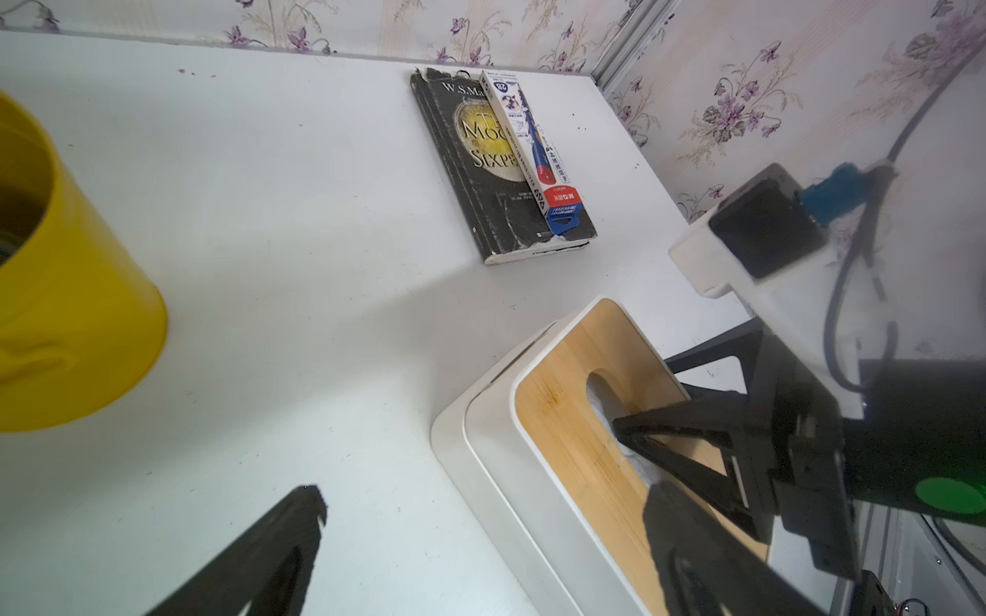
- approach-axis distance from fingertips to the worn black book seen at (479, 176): 30cm.
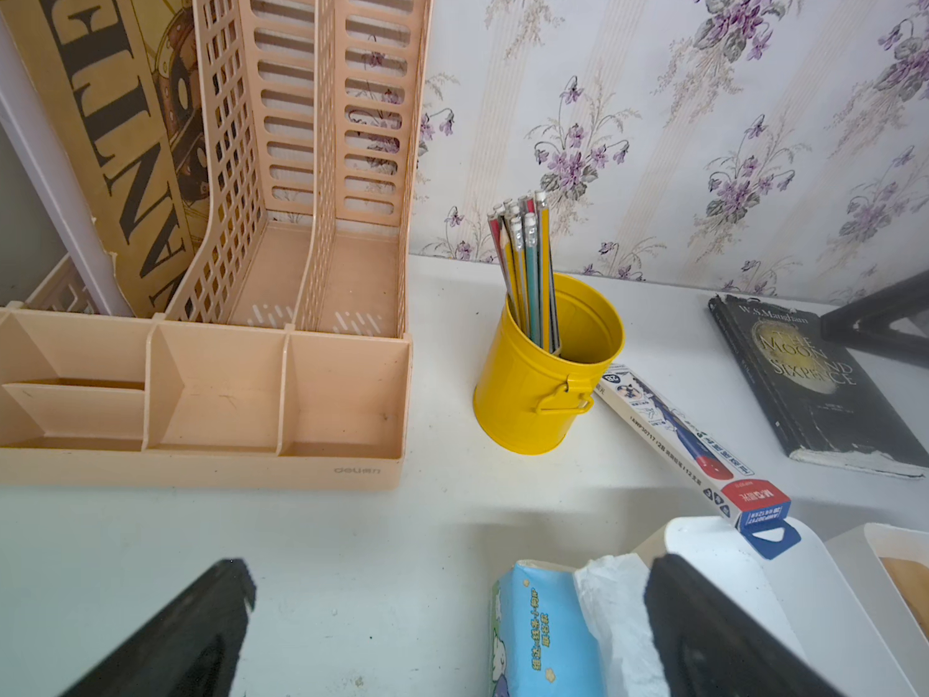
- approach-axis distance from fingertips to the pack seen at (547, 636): 7cm.
